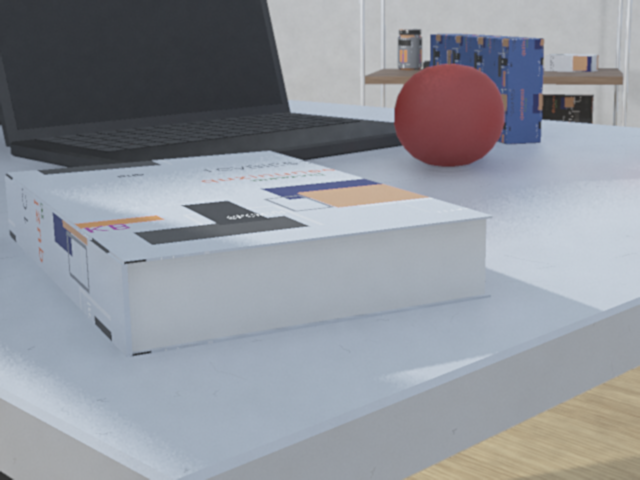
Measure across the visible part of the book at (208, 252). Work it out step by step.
Real span ≈ 20.0 cm
Edge pixels: (40, 266), (485, 230)
Apparent span = √((485 - 40)² + (266 - 230)²) = 446 px
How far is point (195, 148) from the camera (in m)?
0.774
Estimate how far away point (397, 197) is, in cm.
44.8
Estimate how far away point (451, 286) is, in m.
0.406
